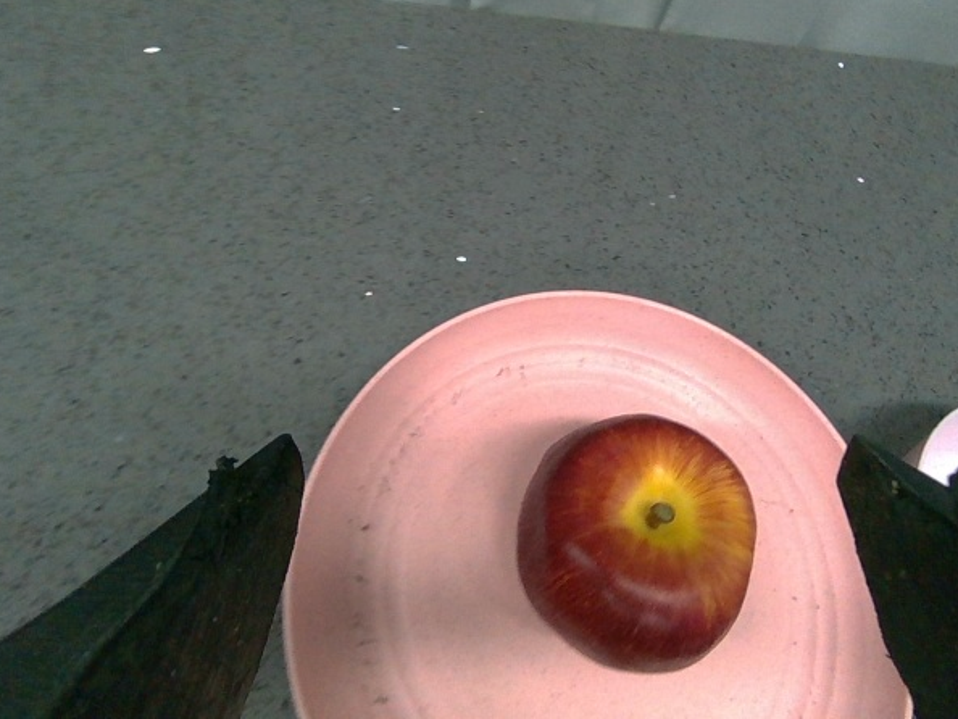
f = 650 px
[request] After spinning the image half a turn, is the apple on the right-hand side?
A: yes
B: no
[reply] B
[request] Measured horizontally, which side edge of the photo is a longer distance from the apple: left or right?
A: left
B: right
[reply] A
